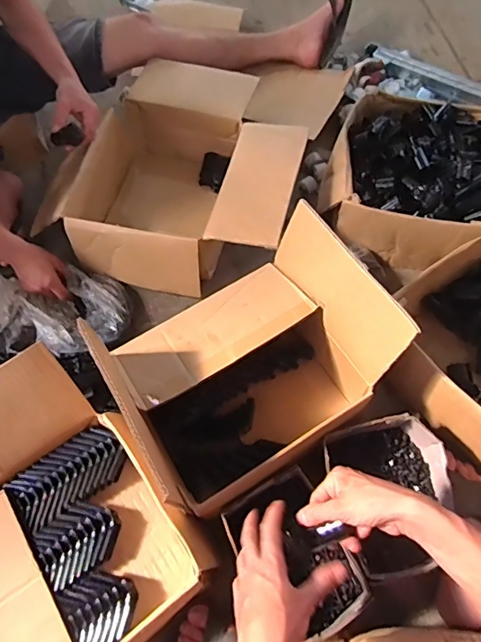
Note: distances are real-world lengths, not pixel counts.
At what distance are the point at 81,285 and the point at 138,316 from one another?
13.0 centimetres

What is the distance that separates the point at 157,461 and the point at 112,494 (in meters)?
0.189

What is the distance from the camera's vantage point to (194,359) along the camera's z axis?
0.707 m

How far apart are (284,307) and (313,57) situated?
72.8cm

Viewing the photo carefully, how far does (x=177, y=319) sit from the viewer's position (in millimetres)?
767

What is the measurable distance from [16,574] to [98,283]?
51.3 centimetres

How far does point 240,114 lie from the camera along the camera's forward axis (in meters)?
0.989

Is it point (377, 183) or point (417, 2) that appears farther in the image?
point (417, 2)

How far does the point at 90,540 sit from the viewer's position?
661 mm

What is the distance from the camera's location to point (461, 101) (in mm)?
1093

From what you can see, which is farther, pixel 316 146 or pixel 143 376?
pixel 316 146

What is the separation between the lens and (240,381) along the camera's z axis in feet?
2.736

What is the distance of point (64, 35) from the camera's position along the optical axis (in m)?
0.970

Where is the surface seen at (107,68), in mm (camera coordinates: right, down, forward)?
(-291, -551, 1040)

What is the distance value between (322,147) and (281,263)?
435mm

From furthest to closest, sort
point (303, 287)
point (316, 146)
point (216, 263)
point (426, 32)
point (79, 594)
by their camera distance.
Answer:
point (426, 32) → point (316, 146) → point (216, 263) → point (303, 287) → point (79, 594)

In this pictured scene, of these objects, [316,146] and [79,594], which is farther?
[316,146]

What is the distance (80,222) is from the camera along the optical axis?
2.850 feet

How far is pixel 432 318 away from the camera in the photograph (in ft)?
2.798

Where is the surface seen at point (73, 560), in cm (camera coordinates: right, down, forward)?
(-22.7, 32.4, 64.5)

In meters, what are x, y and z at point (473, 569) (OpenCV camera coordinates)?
(0.226, 0.241, 0.462)

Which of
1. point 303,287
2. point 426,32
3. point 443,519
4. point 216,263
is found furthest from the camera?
point 426,32

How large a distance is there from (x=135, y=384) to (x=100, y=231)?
1.053 ft
